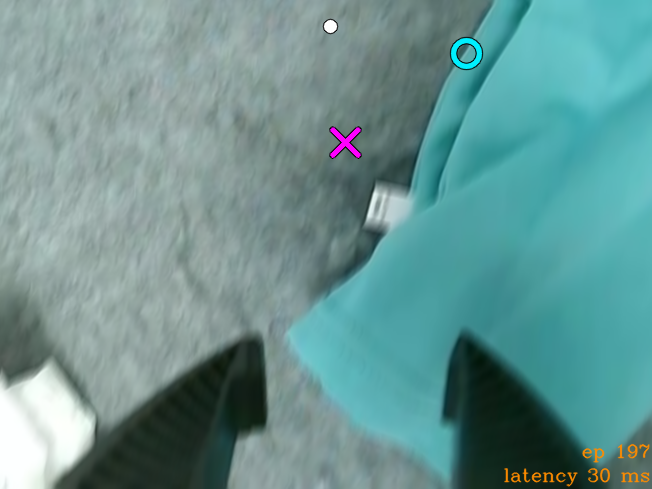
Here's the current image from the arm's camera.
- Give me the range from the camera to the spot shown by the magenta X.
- 8.8 inches.
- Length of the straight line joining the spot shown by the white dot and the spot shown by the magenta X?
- 1.7 inches.
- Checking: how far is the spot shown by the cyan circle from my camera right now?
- 8.5 inches.
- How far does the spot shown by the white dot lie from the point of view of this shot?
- 9.0 inches.
